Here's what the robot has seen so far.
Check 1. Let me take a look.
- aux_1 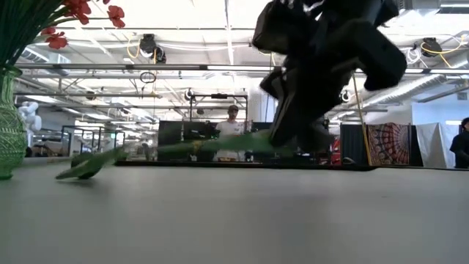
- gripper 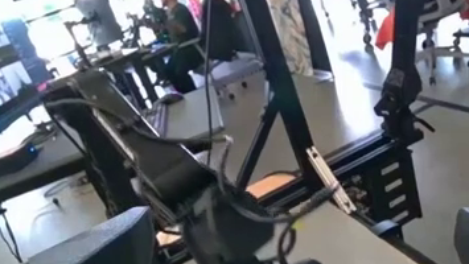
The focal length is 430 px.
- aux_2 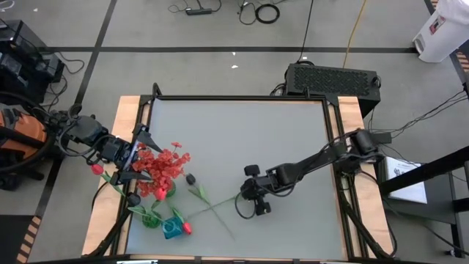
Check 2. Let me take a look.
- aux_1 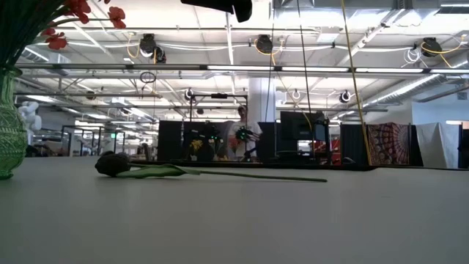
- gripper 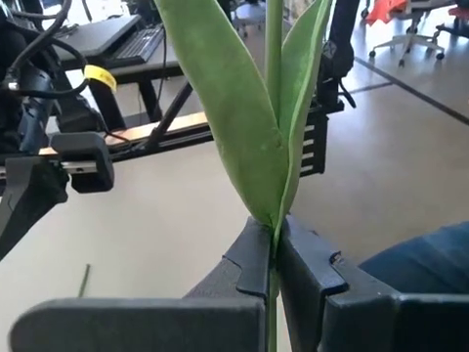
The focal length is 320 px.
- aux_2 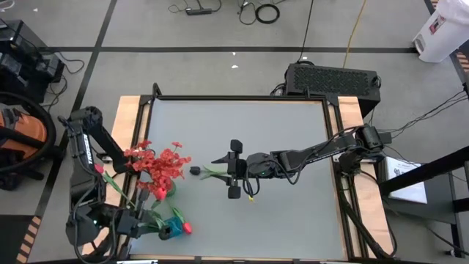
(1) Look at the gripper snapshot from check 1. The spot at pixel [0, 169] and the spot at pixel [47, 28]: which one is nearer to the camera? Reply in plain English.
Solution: Between the spot at pixel [0, 169] and the spot at pixel [47, 28], the one that comes first in depth is the spot at pixel [0, 169].
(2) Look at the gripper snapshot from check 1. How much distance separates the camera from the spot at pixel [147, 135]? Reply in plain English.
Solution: The distance from the camera to the spot at pixel [147, 135] comes out to 0.48 metres.
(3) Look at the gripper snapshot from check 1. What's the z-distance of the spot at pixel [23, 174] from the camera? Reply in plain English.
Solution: The camera is separated from the spot at pixel [23, 174] by 1.31 metres.
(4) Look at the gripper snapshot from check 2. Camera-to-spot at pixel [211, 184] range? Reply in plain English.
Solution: The distance from the camera to the spot at pixel [211, 184] is 0.65 metres.
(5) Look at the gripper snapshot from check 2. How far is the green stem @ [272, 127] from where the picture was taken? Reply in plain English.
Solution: Relative to the camera, the green stem @ [272, 127] sits at a depth of 0.10 metres.
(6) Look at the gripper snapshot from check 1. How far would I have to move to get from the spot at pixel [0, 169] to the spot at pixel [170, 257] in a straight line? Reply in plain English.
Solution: The direct distance between the spot at pixel [0, 169] and the spot at pixel [170, 257] works out to 0.79 metres.
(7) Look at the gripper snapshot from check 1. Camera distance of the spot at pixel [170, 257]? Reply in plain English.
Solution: The distance from the camera to the spot at pixel [170, 257] is 0.84 metres.
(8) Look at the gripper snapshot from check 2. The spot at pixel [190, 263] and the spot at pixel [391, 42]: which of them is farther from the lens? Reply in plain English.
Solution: In terms of distance to the camera, between the spot at pixel [190, 263] and the spot at pixel [391, 42] the larger belongs to the spot at pixel [391, 42].
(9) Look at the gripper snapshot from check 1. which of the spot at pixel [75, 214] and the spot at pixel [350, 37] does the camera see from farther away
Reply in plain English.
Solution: Of the spot at pixel [75, 214] and the spot at pixel [350, 37], the more remote from the camera is the spot at pixel [350, 37].
